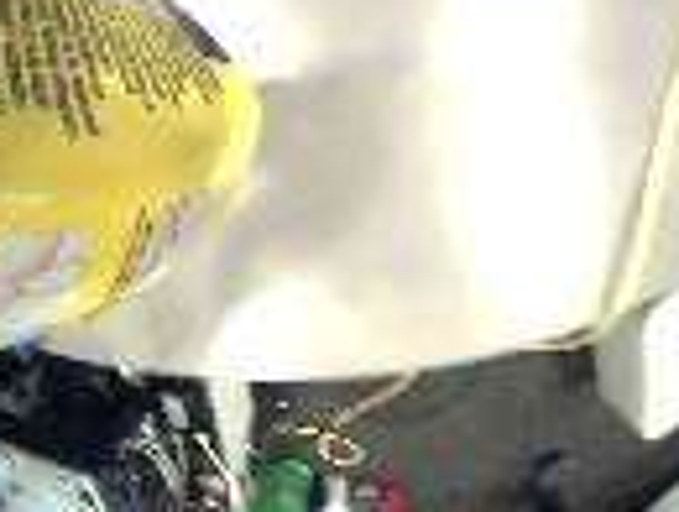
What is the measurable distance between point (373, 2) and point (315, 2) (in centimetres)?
4.1

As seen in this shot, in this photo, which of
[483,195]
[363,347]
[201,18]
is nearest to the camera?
[201,18]

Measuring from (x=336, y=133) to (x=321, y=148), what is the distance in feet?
0.049

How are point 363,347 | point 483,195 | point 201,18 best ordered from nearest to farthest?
point 201,18 → point 483,195 → point 363,347

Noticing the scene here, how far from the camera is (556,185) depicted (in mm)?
279

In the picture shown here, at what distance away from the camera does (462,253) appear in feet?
0.954

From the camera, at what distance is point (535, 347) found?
32.5 centimetres

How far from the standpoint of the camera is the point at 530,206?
0.283 m

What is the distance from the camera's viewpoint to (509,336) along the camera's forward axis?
1.041 ft

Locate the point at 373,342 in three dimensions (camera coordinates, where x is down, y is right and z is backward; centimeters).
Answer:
(6.4, 2.5, -31.1)

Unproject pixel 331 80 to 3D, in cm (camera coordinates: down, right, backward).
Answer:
(-11.4, -0.3, -24.8)

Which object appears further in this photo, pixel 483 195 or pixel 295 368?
pixel 295 368

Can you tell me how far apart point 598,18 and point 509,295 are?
0.217m

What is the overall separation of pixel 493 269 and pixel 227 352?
0.200 m

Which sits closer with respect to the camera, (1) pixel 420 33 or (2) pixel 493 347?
(1) pixel 420 33

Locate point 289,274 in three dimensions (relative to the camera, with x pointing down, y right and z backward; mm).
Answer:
(13, -34, -292)

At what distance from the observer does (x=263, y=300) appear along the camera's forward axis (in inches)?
11.76

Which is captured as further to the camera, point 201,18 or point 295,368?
point 295,368

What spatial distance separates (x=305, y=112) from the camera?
0.834 feet

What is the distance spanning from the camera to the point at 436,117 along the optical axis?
0.849 feet

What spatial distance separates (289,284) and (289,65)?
0.154 metres

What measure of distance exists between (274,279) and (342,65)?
0.516ft

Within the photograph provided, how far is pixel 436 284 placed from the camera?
298 mm
